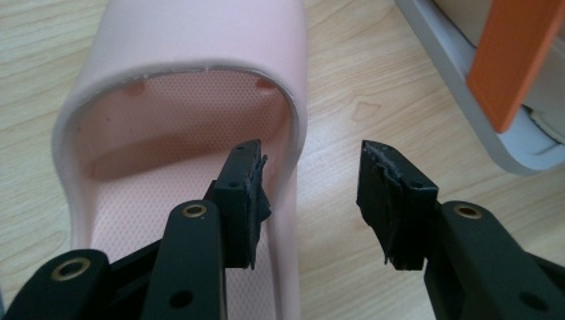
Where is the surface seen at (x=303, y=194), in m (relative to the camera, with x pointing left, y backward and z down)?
(-0.011, -0.158, 0.018)

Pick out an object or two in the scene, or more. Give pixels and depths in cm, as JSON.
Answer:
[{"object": "slipper", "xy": [180, 87], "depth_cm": 15.8}]

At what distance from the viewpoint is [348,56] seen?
0.186 m

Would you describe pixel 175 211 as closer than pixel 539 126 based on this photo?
Yes

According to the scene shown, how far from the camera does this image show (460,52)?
0.186 metres

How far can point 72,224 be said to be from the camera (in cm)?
13.5

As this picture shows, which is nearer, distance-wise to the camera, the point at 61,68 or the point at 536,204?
the point at 61,68

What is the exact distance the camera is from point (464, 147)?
7.12 inches

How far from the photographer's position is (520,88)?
0.152m

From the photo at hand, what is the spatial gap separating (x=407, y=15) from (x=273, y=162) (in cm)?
14.5

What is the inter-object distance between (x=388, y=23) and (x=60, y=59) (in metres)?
0.203

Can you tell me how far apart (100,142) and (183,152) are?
39mm

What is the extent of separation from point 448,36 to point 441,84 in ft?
0.102

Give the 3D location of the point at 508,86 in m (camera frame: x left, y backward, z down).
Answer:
(-0.123, -0.157, -0.041)

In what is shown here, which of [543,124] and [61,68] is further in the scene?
[543,124]

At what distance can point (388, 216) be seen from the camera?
83 millimetres

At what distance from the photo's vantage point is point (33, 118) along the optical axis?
0.482 ft

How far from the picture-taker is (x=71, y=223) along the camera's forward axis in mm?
135
